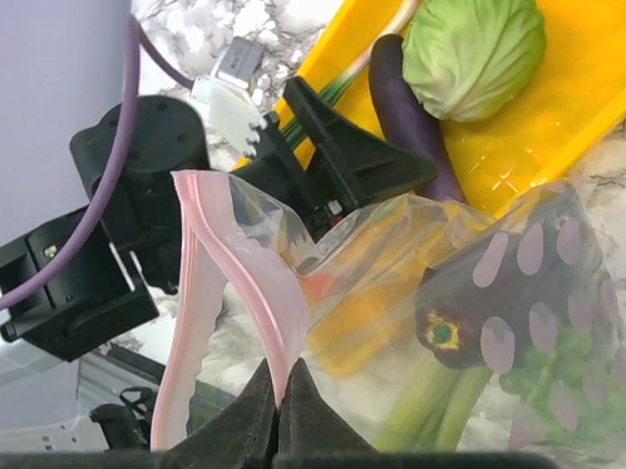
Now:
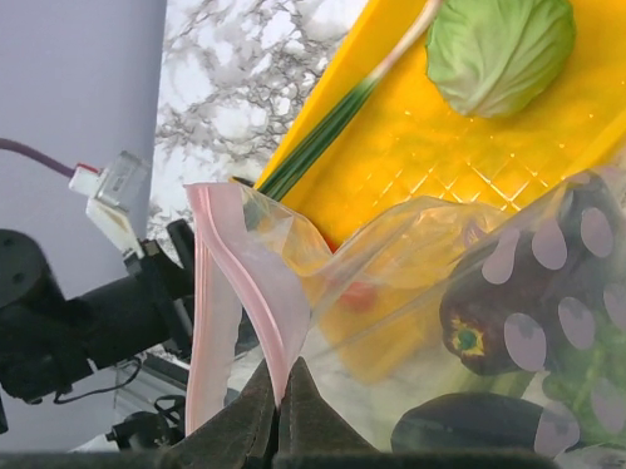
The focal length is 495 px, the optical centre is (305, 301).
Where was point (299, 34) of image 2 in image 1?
[273, 25]
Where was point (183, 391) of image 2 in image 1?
[152, 383]
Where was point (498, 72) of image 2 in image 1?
[473, 78]
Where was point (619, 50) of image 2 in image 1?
[585, 62]
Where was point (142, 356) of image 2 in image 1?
[105, 347]
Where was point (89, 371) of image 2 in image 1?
moved
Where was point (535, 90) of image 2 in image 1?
[507, 97]
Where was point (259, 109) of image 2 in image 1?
hidden
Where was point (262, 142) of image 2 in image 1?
hidden
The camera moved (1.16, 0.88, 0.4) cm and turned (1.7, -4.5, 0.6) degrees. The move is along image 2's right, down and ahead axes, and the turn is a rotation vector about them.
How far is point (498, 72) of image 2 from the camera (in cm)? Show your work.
Match in image 1: (473, 78)
Lens distortion: small
With the camera's turn undone = (473, 78) rotated by (-1.7, 4.5, -0.6) degrees = (513, 87)
Shift in x = 513 - 498 = 15 px
Pixels from centre = 513 - 305 = 208 px
Depth = (focal length · move right - pixels from centre · move ahead) / shift = (495 · 1.16 - 208 · 0.4) / 15 = (574.2 - 83.2) / 15 = 491 / 15 = 32.7 cm
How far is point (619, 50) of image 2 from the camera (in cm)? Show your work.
Match in image 1: (585, 62)
Lens distortion: small
With the camera's turn undone = (585, 62) rotated by (-1.7, 4.5, -0.6) degrees = (632, 65)
Shift in y = 65 - 50 = 15 px
Pixels from centre = 65 - 301 = -236 px
Depth = (focal length · move down - pixels from centre · move ahead) / shift = (495 · 0.88 - (-236) · 0.4) / 15 = (435.6 - (-94.4)) / 15 = 530 / 15 = 35.3 cm
